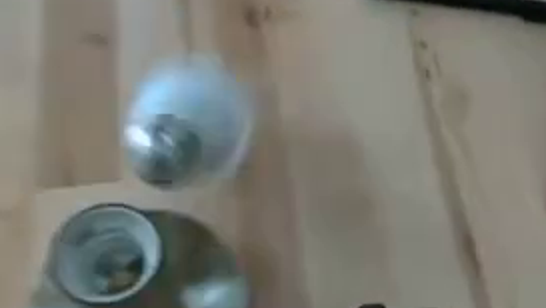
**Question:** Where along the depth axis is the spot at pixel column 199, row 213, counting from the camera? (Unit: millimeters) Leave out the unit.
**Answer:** 334

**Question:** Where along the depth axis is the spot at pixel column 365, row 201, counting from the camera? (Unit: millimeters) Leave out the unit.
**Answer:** 336

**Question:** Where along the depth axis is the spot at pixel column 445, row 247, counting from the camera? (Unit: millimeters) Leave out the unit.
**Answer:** 320

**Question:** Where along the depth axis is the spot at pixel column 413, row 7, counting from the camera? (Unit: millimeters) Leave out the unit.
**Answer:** 408

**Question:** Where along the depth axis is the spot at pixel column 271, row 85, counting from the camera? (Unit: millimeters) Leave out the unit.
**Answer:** 377

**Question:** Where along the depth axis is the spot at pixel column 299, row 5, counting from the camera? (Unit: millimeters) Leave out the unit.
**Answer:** 410

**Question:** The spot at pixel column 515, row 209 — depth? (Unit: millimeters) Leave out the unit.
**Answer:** 331

